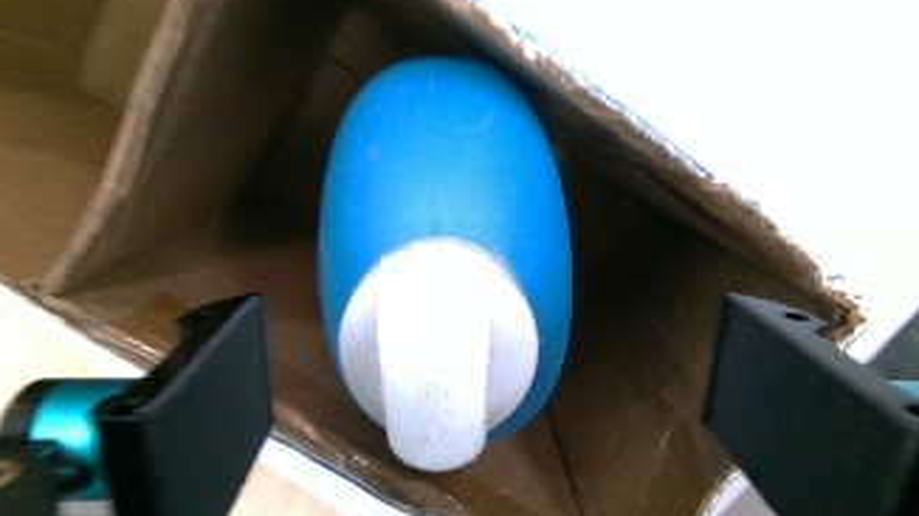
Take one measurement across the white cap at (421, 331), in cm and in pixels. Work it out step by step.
Actual size ≈ 3.3 cm
Endpoints: (366, 276), (506, 415)
Size in pixels = √((506 - 366)² + (415 - 276)²) = 197 px
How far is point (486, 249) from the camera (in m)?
0.102
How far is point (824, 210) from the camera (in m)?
0.282
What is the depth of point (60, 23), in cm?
24.3
